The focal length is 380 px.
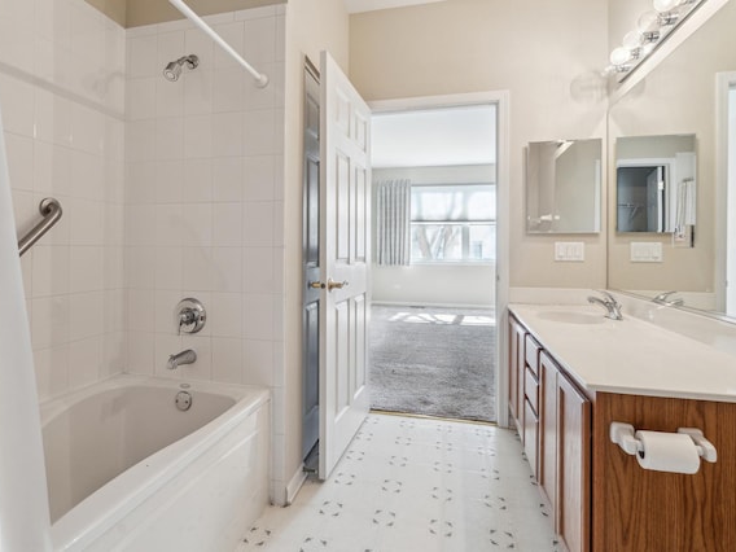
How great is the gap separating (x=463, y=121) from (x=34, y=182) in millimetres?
4202

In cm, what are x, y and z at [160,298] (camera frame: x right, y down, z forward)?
(-97, 11, 178)

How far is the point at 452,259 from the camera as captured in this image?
7110mm

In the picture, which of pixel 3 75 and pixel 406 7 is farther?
pixel 406 7

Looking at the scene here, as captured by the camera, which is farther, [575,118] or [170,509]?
[575,118]

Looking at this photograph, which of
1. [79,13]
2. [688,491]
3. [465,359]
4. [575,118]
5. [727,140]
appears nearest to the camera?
[688,491]

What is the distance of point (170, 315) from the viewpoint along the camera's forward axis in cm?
177

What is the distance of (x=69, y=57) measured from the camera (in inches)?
61.3

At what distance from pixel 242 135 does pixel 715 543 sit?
201 centimetres

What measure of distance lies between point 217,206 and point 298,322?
64 centimetres

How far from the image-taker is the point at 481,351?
13.7 feet

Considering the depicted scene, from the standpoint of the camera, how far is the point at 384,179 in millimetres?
7218

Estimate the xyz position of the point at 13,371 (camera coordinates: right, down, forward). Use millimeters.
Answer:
(-592, 159, 636)

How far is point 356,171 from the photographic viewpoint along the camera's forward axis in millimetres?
2263

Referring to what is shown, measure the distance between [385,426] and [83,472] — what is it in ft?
5.04

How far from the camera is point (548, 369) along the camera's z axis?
1413 mm

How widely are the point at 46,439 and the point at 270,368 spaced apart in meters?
0.81

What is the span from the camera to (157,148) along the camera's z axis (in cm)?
176

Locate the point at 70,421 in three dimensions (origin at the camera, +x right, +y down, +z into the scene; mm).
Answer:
(-1156, 567, 1483)

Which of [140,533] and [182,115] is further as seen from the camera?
[182,115]

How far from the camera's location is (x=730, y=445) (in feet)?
3.04

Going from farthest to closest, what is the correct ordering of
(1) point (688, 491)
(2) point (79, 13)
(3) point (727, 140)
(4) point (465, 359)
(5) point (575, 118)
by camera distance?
(4) point (465, 359) → (5) point (575, 118) → (2) point (79, 13) → (3) point (727, 140) → (1) point (688, 491)

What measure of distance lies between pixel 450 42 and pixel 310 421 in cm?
244
